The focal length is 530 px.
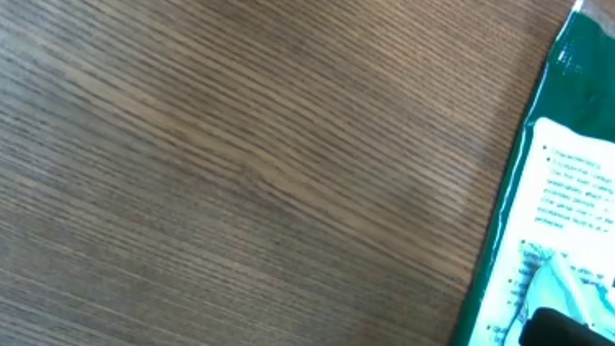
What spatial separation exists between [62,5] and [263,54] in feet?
0.230

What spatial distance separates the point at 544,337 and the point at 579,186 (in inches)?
5.55

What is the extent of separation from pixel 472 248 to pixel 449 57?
2.89 inches

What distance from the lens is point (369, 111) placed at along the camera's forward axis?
0.197 meters

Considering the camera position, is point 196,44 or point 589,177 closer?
point 196,44

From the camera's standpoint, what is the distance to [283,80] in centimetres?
18.8

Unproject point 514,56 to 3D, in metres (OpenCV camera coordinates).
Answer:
(0.078, -0.045, 0.209)

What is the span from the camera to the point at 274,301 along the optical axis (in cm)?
19.6

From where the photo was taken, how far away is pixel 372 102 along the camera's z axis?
0.647 ft

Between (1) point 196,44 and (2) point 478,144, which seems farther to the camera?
(2) point 478,144

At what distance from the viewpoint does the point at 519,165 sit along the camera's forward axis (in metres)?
0.210

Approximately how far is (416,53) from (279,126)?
0.058 m

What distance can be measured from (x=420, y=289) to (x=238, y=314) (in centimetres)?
7.0

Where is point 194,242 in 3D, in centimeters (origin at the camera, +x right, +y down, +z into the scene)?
(-4.0, 2.5, 18.7)

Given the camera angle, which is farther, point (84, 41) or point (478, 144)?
point (478, 144)

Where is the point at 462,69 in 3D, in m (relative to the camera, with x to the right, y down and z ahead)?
(0.057, -0.039, 0.204)

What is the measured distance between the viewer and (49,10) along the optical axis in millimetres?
167

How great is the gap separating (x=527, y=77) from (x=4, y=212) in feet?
0.648

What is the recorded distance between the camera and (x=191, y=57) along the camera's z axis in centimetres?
18.0

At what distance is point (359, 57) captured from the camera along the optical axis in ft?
0.637

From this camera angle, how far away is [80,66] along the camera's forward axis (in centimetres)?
17.1
